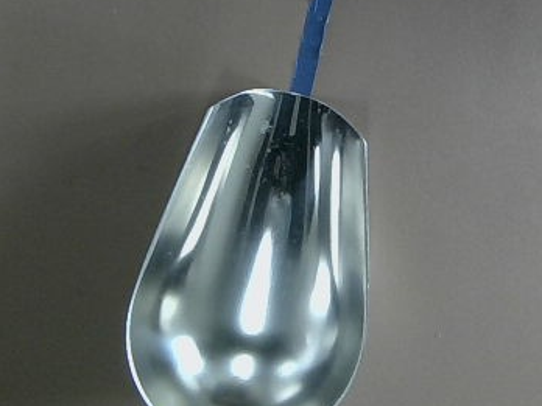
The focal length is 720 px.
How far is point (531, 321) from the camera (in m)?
0.345
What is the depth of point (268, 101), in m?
0.322
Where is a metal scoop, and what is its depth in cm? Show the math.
Position in the image: (246, 316)
Endpoints: (147, 256), (364, 328)
Apparent span = √((364 - 147)² + (328 - 256)²) = 229 px
True span ≈ 9.7 cm
Distance from the camera = focal length · true span / apparent span = 720 · 9.7 / 229 = 30.5 cm
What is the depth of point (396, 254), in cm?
34.0
